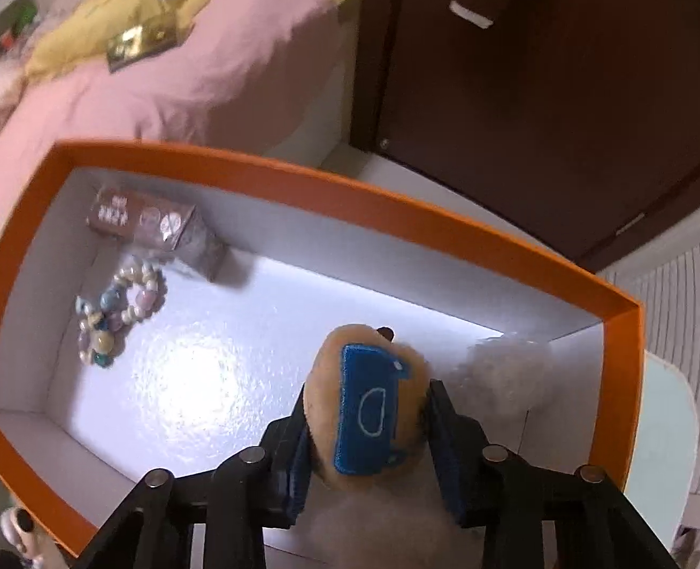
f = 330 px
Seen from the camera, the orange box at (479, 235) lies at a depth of 3.4 in.
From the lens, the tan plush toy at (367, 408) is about 3.6 in away.
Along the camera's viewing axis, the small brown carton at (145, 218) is 4.3 in out.
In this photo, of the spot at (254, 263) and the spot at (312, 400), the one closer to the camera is the spot at (312, 400).
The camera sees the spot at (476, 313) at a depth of 5.1 in.
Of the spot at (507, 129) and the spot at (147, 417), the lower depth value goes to the spot at (147, 417).
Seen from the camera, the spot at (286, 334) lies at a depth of 5.4 in.
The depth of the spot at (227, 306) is 5.5 in.
